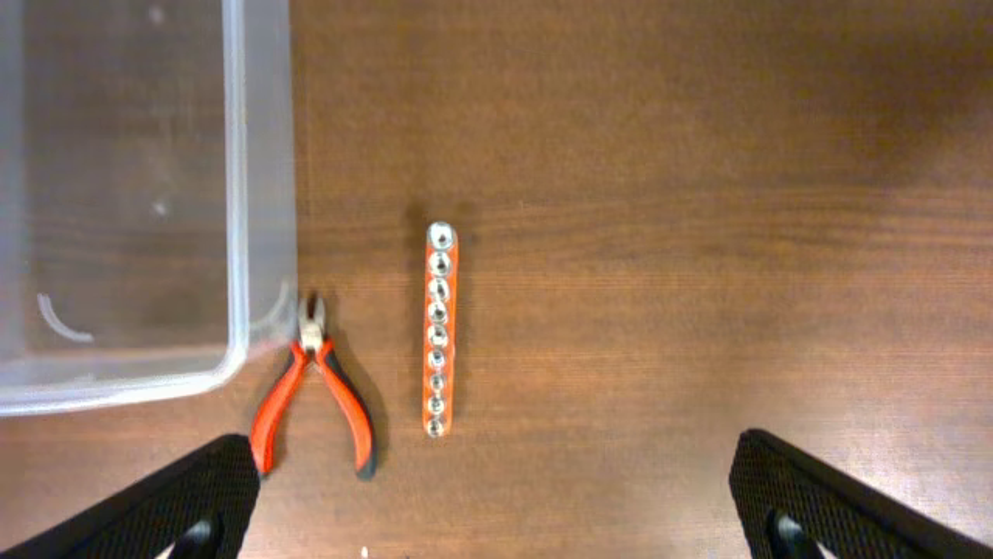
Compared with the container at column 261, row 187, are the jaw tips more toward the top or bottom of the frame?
bottom

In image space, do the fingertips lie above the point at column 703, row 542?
yes

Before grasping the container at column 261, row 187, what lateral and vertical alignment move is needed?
112 millimeters to the left and 8 millimeters up

